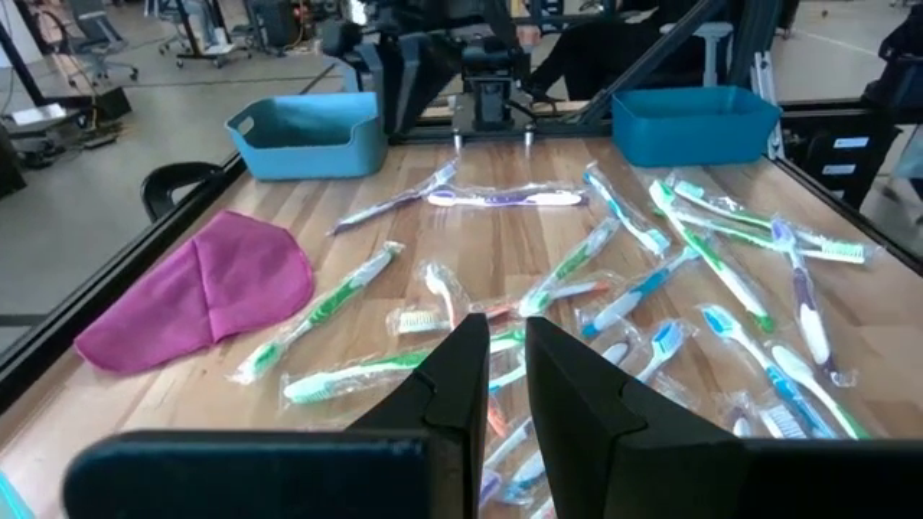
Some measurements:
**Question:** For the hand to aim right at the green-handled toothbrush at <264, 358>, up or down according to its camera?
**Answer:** down

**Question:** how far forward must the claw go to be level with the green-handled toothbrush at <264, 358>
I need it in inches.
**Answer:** 8.3 in

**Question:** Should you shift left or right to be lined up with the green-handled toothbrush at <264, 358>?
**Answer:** left

